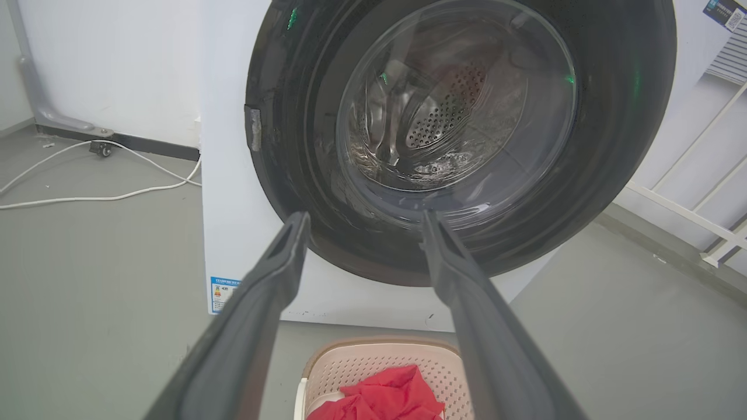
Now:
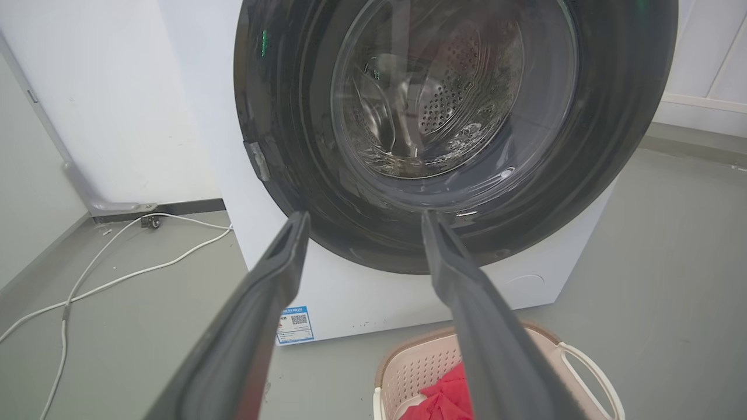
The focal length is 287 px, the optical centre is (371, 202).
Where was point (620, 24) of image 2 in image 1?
[613, 110]
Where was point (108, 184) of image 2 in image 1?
[65, 94]
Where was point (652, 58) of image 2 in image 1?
[629, 147]
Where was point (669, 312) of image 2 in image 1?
[573, 366]
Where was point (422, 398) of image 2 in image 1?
[340, 395]
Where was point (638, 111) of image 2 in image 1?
[602, 188]
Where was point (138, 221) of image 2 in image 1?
[87, 144]
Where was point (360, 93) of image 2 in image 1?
[370, 93]
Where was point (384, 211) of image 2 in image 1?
[358, 211]
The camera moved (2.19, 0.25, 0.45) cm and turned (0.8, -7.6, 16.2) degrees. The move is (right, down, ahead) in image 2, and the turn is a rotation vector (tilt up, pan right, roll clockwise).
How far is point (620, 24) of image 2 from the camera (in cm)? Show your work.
Same point in image 1: (613, 110)
Lens distortion: too large to triangulate
Depth by eye ≈ 28.7 cm
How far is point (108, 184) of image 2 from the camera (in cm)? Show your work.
Same point in image 1: (65, 94)
Lens distortion: too large to triangulate
Depth by eye ≈ 96.2 cm
